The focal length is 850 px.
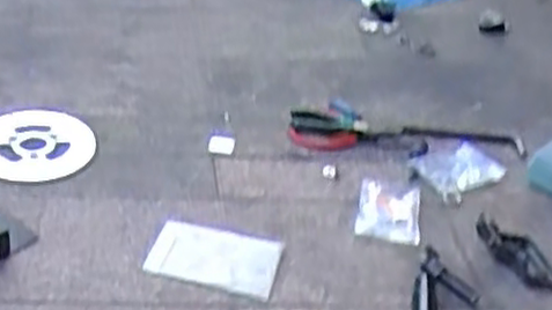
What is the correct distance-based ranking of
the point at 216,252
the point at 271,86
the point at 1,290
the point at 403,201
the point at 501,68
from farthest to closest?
1. the point at 501,68
2. the point at 271,86
3. the point at 403,201
4. the point at 216,252
5. the point at 1,290

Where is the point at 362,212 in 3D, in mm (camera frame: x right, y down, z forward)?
(109, 74, 1115)

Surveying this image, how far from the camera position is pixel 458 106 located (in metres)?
1.37

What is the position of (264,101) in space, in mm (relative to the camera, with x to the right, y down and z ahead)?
(-20, -83, 1340)

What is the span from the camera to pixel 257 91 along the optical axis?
1339mm

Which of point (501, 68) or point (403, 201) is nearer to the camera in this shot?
point (403, 201)

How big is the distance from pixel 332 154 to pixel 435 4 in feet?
2.20

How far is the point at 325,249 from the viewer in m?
1.05

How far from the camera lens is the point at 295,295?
0.97 meters

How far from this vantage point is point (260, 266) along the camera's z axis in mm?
1008

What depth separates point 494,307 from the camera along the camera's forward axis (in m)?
1.02

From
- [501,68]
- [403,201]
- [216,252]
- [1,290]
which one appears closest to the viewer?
[1,290]

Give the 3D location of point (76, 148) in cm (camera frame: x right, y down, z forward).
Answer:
(-27.3, -0.9, 114.9)

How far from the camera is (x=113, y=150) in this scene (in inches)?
46.11

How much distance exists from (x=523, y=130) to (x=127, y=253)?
69.0 centimetres

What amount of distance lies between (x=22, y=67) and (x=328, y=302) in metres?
0.61

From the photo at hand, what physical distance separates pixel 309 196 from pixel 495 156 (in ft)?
0.98

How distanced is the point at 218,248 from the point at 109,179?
19.3 cm

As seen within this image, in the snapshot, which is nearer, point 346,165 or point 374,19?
point 346,165

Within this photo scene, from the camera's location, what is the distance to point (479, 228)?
1105 millimetres

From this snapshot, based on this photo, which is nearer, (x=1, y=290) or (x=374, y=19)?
(x=1, y=290)

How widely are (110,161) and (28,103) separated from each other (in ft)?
0.50

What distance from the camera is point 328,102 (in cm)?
132.3
